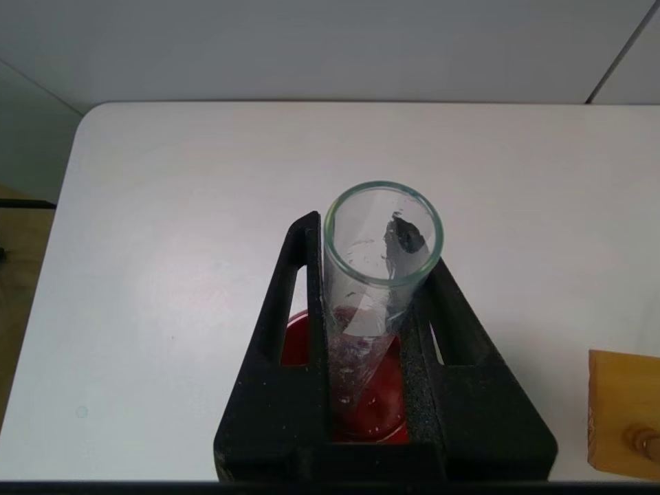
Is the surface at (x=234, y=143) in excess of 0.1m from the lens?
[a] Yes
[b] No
[a]
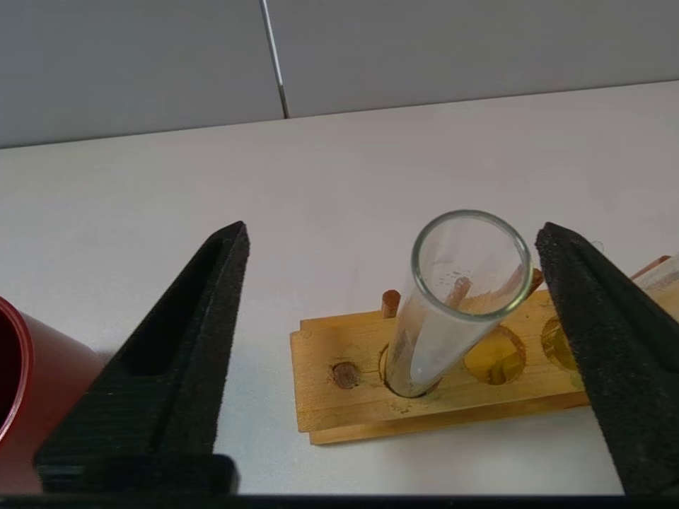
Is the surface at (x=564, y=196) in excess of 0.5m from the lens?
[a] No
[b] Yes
[a]
